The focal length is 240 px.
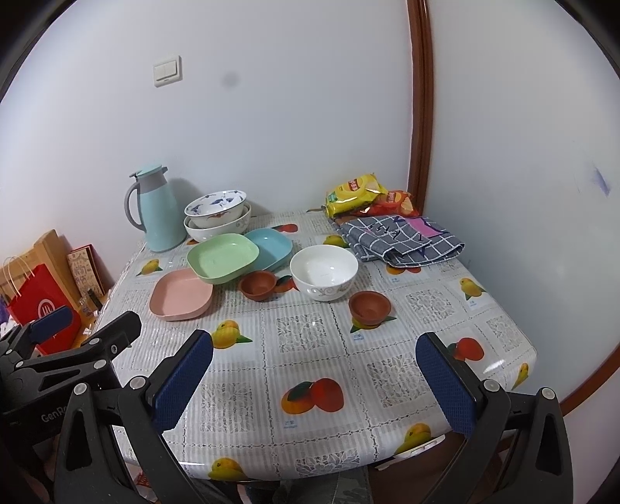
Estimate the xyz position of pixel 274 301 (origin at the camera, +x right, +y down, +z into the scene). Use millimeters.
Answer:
(-73, 69, 434)

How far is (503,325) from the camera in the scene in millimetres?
339

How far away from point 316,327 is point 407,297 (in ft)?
0.60

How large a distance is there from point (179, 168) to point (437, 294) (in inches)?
30.13

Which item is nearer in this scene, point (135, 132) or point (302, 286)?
point (302, 286)

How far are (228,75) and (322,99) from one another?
29.3 centimetres

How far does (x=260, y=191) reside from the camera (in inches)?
28.01

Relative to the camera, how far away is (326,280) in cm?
46.1

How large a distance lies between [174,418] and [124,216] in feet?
2.79

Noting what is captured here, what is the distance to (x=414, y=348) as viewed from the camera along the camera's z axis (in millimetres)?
336

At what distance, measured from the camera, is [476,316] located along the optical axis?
1.200 feet

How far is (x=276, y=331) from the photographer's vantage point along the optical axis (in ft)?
1.23

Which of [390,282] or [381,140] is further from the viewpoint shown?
[381,140]

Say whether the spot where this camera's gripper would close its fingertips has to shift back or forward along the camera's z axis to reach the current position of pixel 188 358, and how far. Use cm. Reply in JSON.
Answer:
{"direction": "back", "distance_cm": 4.6}

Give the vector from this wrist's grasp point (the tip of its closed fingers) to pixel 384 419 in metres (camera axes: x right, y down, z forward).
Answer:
(0.089, 0.162, 0.120)

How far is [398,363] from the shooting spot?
318 mm

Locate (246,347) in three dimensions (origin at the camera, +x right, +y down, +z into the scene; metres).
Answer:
(-0.107, 0.129, 0.346)

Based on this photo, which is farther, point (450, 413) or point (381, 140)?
point (381, 140)

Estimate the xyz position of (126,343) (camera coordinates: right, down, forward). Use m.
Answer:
(-0.110, 0.046, 0.102)

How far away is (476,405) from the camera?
5.6 centimetres

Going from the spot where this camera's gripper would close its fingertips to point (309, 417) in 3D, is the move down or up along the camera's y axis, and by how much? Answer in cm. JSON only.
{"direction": "down", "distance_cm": 15.8}

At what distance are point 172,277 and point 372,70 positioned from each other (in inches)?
32.14

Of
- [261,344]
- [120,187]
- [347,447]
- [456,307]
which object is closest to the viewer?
[347,447]

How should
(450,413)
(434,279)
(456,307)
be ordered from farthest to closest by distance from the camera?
(434,279) → (456,307) → (450,413)

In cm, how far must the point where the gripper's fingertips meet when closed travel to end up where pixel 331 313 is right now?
28.3

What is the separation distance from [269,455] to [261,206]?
2.224 feet

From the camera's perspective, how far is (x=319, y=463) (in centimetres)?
20.8
